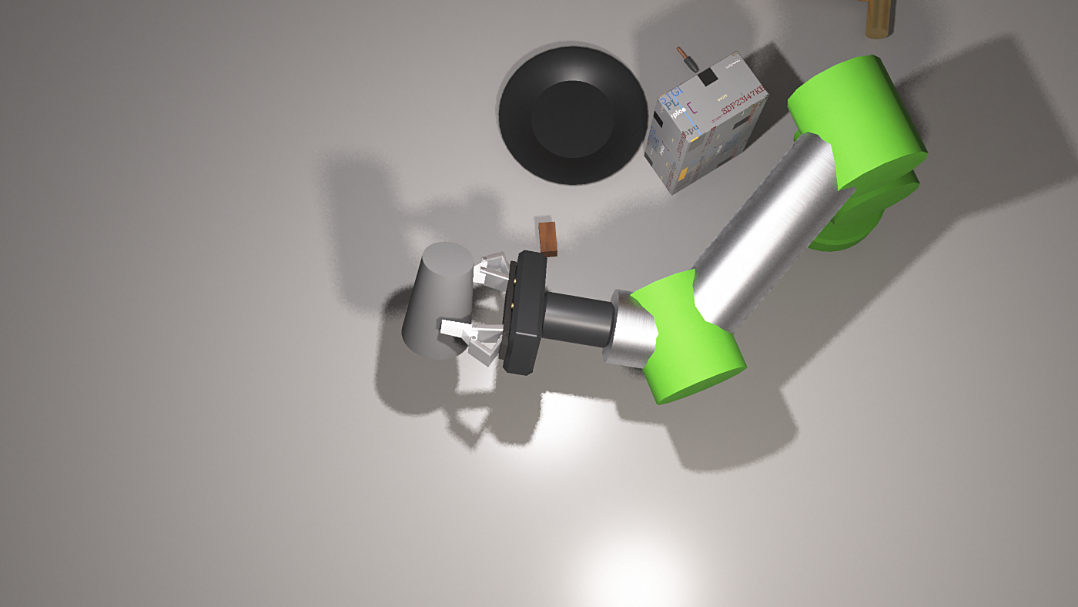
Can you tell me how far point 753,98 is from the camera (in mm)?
1120

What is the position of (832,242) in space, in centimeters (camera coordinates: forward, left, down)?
(122.0, -32.9, -6.9)

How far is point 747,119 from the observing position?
3.806 ft

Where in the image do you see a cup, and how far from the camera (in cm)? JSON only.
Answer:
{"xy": [440, 300], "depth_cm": 100.0}

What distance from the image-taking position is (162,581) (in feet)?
3.848

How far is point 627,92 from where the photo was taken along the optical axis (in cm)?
128.7

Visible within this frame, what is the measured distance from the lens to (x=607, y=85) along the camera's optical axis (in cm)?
129.4

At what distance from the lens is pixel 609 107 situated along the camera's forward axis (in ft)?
4.237

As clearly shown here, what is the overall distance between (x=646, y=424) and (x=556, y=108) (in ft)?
1.272

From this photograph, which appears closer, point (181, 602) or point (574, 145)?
point (181, 602)

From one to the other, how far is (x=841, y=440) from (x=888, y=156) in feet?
1.201

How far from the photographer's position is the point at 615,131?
1282 millimetres

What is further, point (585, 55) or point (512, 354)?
point (585, 55)

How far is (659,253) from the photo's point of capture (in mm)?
1253

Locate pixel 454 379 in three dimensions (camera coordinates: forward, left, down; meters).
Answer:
(1.221, 0.095, 0.085)

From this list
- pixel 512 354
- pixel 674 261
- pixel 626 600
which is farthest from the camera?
pixel 674 261

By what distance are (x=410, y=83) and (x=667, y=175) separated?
1.079ft

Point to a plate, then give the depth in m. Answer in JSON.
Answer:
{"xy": [573, 115], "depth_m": 1.289}

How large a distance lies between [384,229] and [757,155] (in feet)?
1.460
